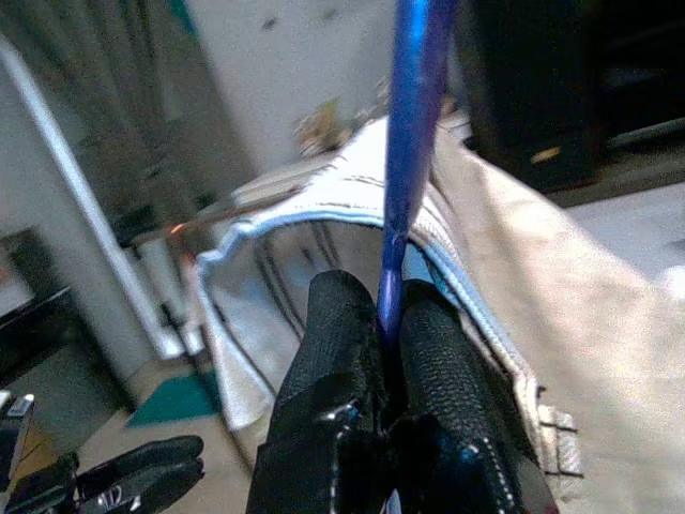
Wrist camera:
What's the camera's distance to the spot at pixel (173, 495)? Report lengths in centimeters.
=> 27.0 centimeters
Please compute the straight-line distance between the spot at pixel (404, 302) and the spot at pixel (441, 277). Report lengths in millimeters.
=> 13 millimeters
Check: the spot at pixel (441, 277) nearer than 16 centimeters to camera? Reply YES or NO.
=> YES
